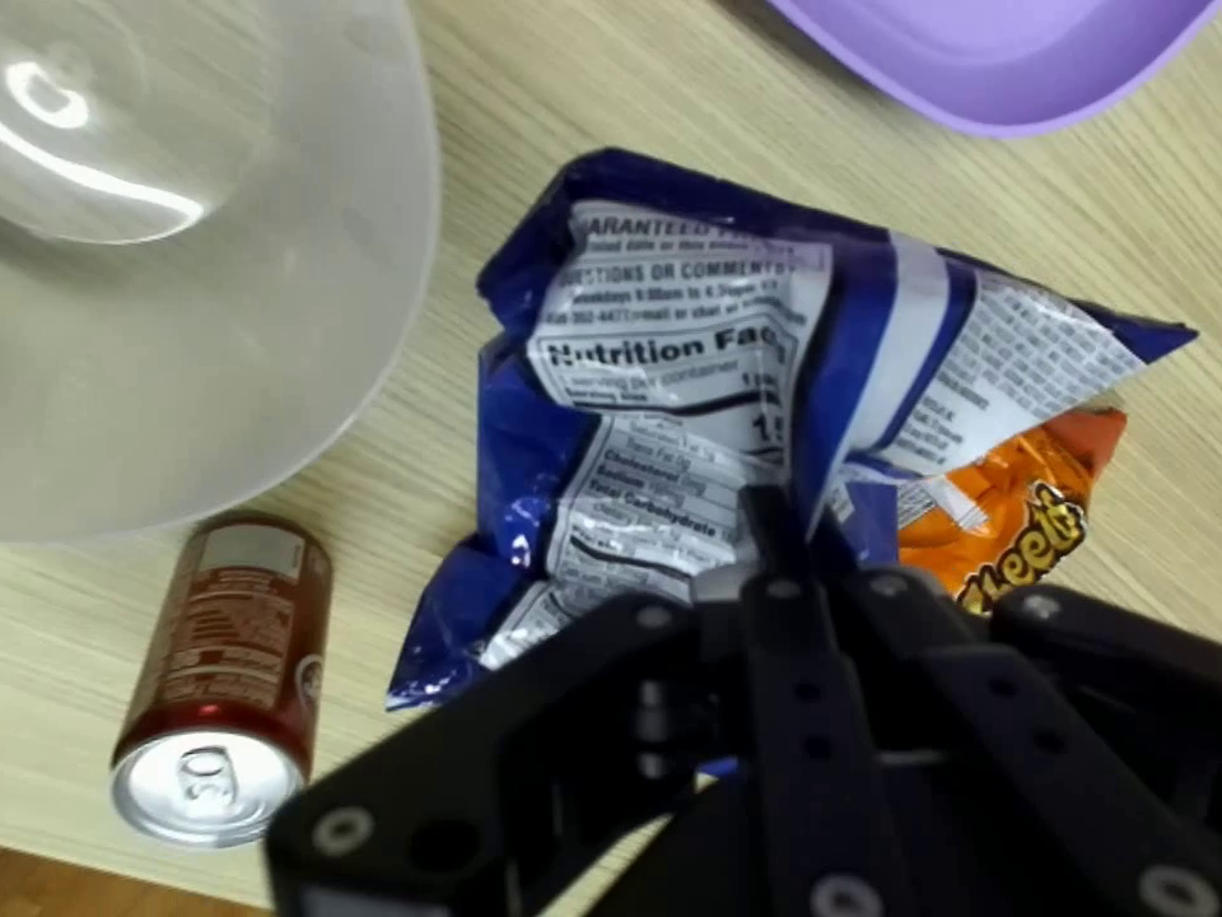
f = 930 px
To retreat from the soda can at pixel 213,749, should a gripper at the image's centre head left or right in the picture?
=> Right.
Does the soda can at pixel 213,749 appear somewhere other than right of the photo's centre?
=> Yes.
